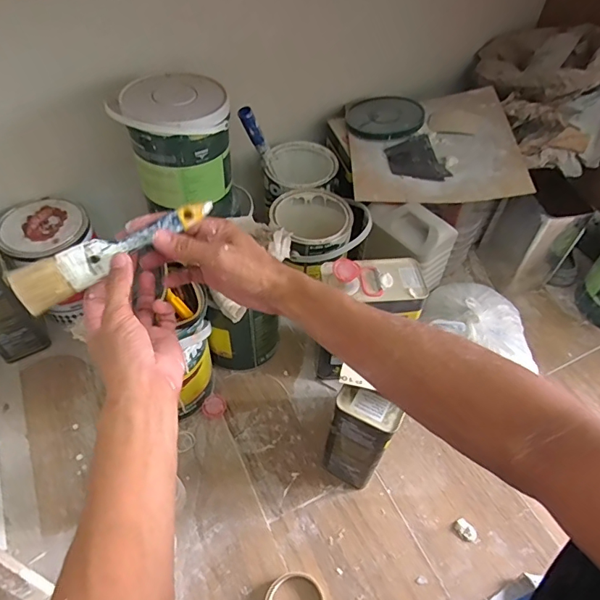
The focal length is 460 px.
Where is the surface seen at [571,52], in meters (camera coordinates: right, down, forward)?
(0.633, -0.577, 1.071)

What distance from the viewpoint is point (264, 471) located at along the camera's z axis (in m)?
0.788

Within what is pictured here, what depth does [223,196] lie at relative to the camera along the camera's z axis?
841mm

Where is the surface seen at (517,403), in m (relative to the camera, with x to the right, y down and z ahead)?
(0.159, 0.075, 0.336)

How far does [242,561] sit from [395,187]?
0.710 meters

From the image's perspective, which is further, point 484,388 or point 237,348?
point 237,348

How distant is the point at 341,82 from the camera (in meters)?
1.472

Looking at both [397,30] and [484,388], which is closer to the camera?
[484,388]

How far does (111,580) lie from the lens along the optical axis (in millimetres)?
282

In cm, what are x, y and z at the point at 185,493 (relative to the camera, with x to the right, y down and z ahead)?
(-18.7, 31.7, 75.3)

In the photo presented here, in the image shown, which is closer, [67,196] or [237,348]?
[237,348]

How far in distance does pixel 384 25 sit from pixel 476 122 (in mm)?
470

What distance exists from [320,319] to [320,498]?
0.469 meters

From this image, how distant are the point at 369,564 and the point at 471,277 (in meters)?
0.685

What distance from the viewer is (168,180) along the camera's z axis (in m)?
0.770

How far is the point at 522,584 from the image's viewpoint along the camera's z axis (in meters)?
0.691

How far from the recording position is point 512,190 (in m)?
0.908

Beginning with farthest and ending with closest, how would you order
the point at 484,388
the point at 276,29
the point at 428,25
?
the point at 276,29 > the point at 428,25 > the point at 484,388

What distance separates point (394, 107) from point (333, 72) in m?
0.548

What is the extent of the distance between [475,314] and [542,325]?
28.6 centimetres

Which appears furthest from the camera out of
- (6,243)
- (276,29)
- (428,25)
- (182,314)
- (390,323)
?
(276,29)

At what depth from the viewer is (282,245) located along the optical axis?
815 millimetres

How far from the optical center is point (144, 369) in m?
0.372
